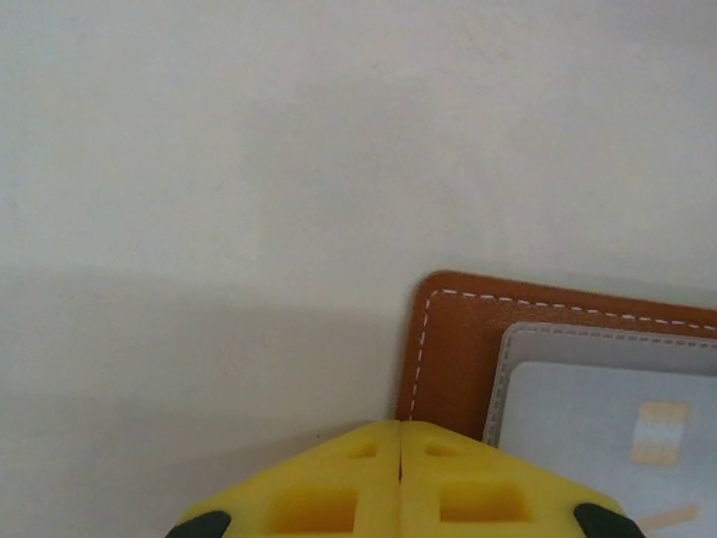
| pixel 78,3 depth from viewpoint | 3.1 inches |
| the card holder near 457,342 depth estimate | 3.5 inches |
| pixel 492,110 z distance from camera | 3.3 inches |
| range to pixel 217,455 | 3.7 inches |
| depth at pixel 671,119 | 3.3 inches |
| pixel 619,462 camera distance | 3.5 inches |
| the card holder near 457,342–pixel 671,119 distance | 2.0 inches |
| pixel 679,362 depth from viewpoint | 3.5 inches |
